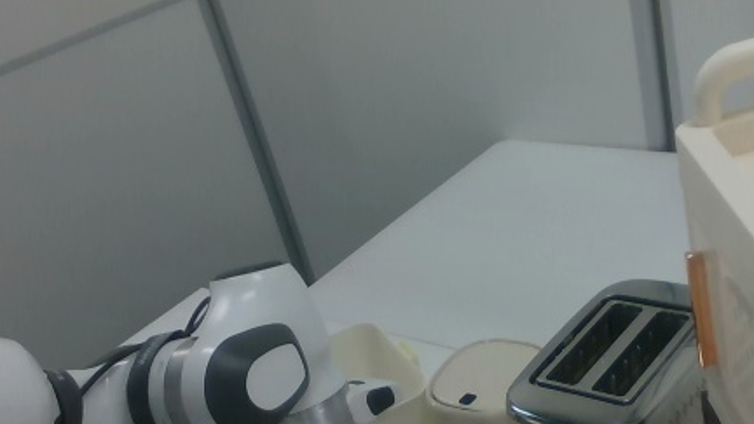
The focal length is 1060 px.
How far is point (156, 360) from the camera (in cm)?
87.4
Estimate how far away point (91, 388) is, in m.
0.870
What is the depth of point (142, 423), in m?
0.875
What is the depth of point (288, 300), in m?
0.918
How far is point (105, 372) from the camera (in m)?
0.889
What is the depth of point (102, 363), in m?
0.905
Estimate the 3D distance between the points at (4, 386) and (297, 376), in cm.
27.5
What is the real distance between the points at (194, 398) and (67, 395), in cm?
10.2
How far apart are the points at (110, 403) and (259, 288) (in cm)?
15.5
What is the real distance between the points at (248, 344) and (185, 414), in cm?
7.4
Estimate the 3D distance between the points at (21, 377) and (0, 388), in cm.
1.9
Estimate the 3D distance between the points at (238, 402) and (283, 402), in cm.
4.4
